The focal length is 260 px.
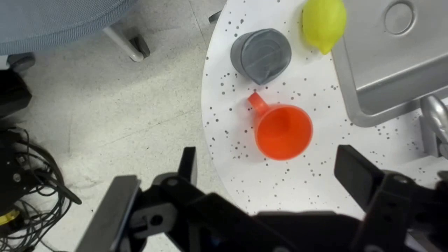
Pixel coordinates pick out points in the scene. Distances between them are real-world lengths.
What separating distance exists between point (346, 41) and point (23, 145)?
0.959 meters

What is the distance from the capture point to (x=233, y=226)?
8.0 cm

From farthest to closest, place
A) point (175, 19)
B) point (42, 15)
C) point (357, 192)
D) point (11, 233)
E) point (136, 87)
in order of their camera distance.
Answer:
1. point (11, 233)
2. point (136, 87)
3. point (175, 19)
4. point (42, 15)
5. point (357, 192)

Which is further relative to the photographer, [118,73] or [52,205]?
[52,205]

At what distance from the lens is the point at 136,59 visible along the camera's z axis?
0.703 meters

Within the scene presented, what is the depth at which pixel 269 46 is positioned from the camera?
0.226 m

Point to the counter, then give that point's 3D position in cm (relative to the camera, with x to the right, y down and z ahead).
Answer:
(297,185), at (9.0, 7.3, 31.4)

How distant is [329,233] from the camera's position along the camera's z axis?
0.086m

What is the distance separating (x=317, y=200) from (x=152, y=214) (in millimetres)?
263

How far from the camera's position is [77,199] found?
0.870 meters

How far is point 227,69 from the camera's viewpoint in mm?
267

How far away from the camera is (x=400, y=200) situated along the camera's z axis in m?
0.094

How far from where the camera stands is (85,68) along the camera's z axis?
782 millimetres

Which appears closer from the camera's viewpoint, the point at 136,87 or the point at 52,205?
the point at 136,87

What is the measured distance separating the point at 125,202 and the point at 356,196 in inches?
4.58

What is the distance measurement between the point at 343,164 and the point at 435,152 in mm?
211

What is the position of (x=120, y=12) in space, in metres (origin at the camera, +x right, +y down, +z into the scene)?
(-0.149, -0.165, 0.371)

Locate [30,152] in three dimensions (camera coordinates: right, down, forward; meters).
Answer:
(-0.632, 0.084, 0.840)

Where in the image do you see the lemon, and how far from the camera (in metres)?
[324, 22], 0.227 metres
